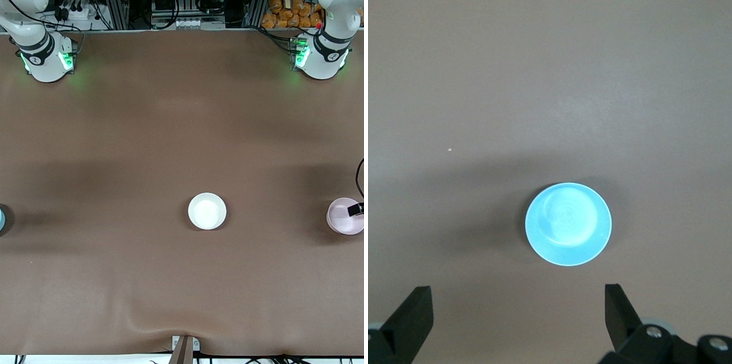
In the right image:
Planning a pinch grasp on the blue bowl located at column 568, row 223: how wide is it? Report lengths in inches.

roughly 4.9 in

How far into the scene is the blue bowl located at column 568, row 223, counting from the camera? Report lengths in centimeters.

45.0 cm.

